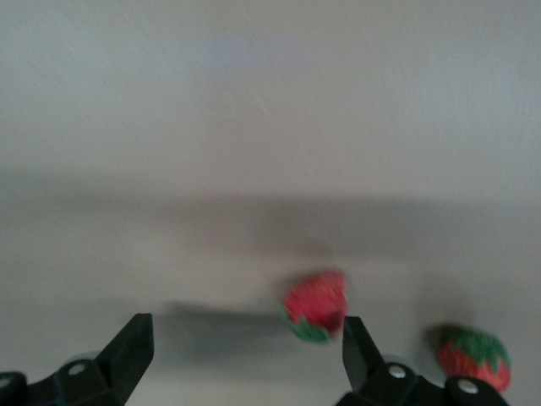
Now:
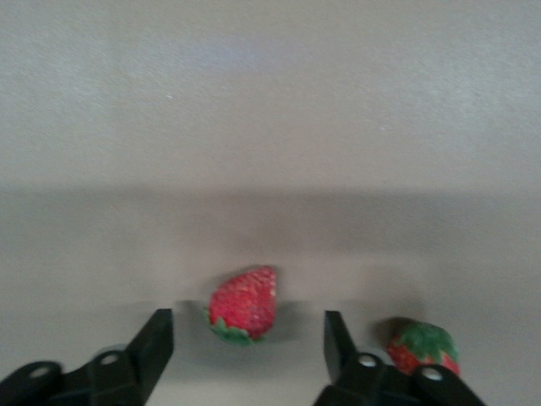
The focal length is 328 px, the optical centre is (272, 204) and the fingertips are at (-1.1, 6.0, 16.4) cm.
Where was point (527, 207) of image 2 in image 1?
out of view
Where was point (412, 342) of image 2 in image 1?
[469, 346]
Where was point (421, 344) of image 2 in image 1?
[477, 350]
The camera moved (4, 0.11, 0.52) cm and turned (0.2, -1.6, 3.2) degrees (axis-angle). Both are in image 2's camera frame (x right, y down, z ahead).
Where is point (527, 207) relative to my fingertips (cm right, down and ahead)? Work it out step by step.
Same point in image 1: out of view, so can't triangulate
Estimated depth ≈ 16.3 cm
Right of the camera = (x - centre x) × depth / focal length = (527 - 272) × 16.3 / 328 = 12.7 cm
Down from the camera = (y - centre y) × depth / focal length = (207 - 204) × 16.3 / 328 = 0.1 cm
Offset = (right, down, depth) - fingertips = (12.7, 0.1, 16.3) - (-1.1, 6.0, 16.4) = (13.8, -5.9, -0.1) cm
Between the fingers? no
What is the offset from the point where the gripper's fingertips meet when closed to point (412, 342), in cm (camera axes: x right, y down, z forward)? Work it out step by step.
Same point in image 1: (469, 346)
Lens distortion: small
Without the rotation = (469, 346) rotated by (-0.2, 1.6, -3.2) degrees = (490, 338)
Shift in x = 490 - 412 = 78 px
Pixels from centre = 490 - 272 = 218 px
Depth = (focal length × move right - pixels from centre × move ahead) / shift = (328 × 4 - 218 × 0.52) / 78 = (1312 - 113.36) / 78 = 1198.64 / 78 = 15.4 cm
Right of the camera = (x - centre x) × depth / focal length = (412 - 272) × 15.4 / 328 = 6.6 cm
Down from the camera = (y - centre y) × depth / focal length = (342 - 204) × 15.4 / 328 = 6.5 cm
Offset = (right, down, depth) - fingertips = (6.6, 6.5, 15.4) - (-1.1, 6.0, 16.4) = (7.7, 0.5, -1.0) cm
Between the fingers? no
